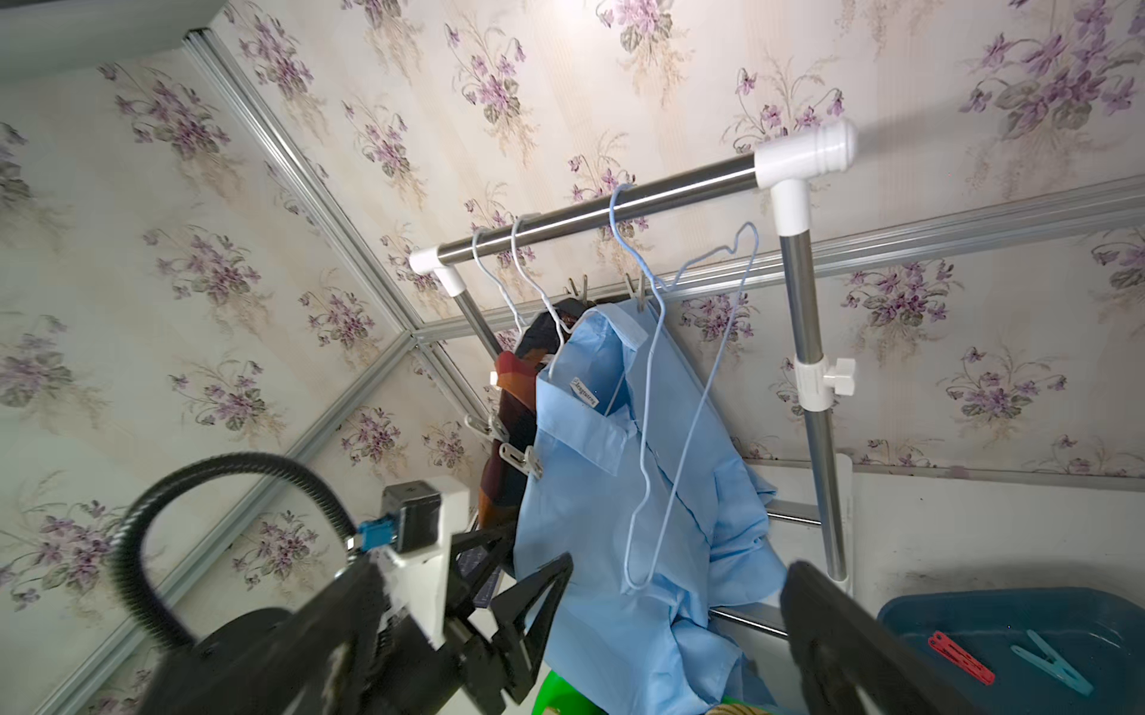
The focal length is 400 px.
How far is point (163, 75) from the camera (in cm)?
59.9
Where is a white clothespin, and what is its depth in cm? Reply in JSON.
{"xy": [522, 463], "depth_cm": 36.3}
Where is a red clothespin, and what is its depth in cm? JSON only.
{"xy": [940, 642], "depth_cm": 47.0}
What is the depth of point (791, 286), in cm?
31.6
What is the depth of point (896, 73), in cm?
40.9
